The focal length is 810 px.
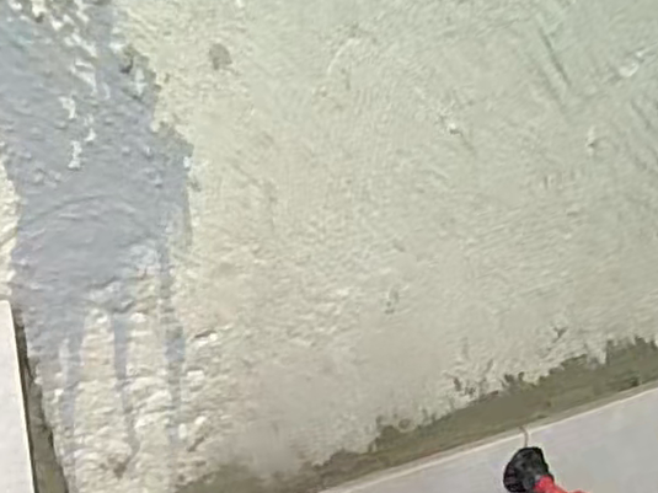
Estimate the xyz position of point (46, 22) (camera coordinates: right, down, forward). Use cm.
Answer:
(-11.1, -8.7, 31.8)

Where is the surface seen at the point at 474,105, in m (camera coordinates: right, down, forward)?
(0.077, -0.075, 0.439)

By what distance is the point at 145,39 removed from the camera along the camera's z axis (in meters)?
0.340

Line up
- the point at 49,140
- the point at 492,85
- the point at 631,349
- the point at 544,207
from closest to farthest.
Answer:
1. the point at 49,140
2. the point at 492,85
3. the point at 544,207
4. the point at 631,349

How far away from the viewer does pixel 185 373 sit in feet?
1.301

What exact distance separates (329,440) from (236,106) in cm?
19.9

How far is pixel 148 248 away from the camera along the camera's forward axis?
366 mm

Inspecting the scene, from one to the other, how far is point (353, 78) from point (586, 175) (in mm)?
178

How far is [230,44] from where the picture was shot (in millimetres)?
360

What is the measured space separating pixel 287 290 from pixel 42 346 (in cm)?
12.5

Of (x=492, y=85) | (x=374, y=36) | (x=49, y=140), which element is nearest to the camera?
(x=49, y=140)

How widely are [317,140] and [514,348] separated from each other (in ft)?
0.676

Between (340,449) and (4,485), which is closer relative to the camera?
(4,485)

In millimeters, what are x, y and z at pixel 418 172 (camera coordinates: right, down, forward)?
(47, -39, 434)

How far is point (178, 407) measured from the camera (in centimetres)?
40.0

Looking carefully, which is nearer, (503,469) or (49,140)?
(49,140)

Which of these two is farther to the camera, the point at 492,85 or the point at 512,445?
the point at 512,445

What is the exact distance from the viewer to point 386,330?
455 mm

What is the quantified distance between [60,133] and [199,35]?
0.073 m

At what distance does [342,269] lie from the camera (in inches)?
16.86

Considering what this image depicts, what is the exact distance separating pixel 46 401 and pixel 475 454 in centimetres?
26.6

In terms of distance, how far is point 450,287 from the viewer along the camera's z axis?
1.547ft

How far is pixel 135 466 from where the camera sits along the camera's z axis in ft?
1.300
